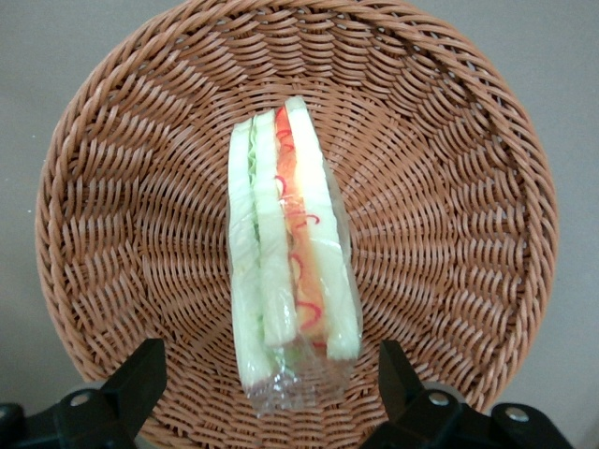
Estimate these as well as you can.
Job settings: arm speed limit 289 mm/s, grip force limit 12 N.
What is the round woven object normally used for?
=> Holding or carrying things
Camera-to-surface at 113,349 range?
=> around 23.0 centimetres
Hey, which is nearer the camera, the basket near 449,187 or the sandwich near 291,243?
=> the sandwich
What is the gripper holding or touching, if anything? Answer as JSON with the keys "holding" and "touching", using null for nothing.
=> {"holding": null, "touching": null}
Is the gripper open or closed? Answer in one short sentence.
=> The gripper is open.
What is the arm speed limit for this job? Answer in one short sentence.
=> The arm speed limit is 289 mm/s.
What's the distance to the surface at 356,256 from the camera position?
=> around 24.3 centimetres
